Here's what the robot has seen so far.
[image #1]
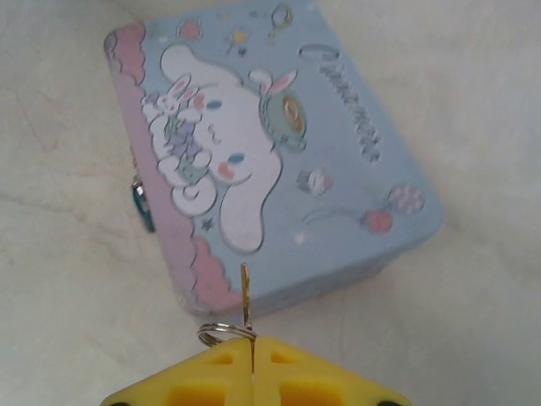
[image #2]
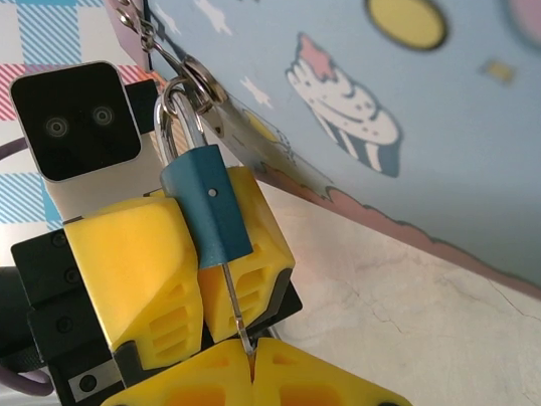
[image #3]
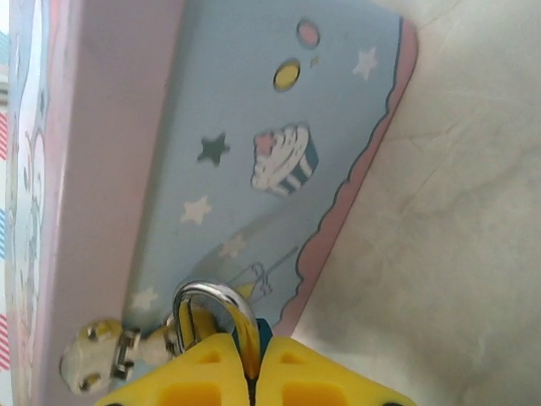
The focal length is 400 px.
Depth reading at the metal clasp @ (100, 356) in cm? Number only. 8.8
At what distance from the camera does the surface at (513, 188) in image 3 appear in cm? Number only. 7.9
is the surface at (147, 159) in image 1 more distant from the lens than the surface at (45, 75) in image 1 No.
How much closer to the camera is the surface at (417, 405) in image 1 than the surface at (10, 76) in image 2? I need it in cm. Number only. 38.4
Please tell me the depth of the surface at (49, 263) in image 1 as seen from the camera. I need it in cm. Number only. 23.4
